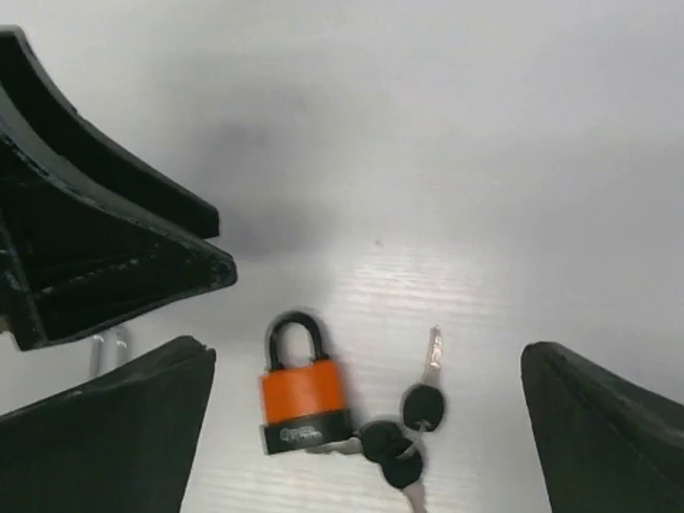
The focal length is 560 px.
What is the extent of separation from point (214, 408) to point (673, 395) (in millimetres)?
242

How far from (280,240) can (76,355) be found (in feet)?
0.492

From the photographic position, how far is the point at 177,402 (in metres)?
0.128

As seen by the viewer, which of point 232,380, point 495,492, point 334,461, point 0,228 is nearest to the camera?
point 0,228

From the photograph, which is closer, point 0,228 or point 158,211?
point 0,228

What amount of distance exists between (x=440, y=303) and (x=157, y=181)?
154 millimetres

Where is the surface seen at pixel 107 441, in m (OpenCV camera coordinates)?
(-0.040, 0.031, 0.095)

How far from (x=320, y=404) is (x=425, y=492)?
0.072 meters

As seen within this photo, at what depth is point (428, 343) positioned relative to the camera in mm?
291

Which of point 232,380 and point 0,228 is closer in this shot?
point 0,228

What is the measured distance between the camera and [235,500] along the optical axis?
310mm

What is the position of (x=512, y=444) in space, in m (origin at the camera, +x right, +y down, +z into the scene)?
(0.086, 0.095, 0.273)

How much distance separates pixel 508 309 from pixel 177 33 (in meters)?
0.263

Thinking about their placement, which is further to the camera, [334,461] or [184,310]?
[184,310]

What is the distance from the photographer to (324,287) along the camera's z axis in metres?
0.311

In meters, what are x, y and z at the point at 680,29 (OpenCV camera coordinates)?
(0.172, -0.116, 0.277)

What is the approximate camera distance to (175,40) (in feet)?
1.180

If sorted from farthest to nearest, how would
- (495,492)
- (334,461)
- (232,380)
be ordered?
(232,380)
(334,461)
(495,492)

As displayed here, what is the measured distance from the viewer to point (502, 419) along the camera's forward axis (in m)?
0.276

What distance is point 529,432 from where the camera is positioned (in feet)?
0.890

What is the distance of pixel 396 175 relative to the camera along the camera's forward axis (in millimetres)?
309

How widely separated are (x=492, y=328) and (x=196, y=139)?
0.679 ft

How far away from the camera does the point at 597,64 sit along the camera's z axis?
0.286m
